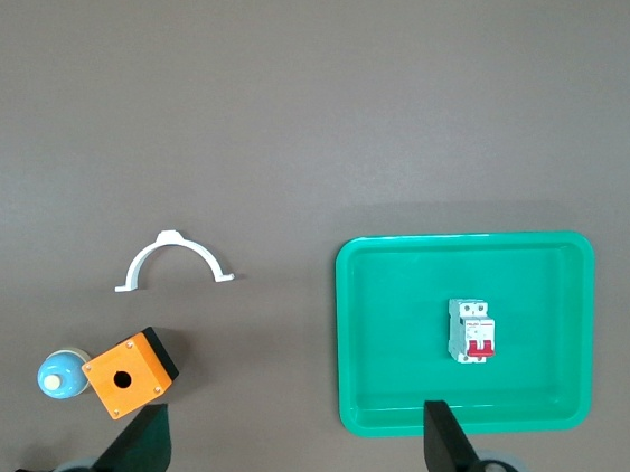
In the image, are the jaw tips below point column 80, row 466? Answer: no
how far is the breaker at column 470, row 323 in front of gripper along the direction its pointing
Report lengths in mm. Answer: 348 mm
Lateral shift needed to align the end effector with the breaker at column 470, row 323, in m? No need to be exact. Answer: right: 0.19 m
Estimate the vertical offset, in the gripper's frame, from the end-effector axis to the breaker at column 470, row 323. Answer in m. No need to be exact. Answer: down: 0.07 m
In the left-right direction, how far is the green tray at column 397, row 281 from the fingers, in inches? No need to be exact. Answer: right: 4 in
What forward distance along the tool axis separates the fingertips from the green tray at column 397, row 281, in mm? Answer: 411 mm
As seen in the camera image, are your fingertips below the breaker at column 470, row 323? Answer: yes
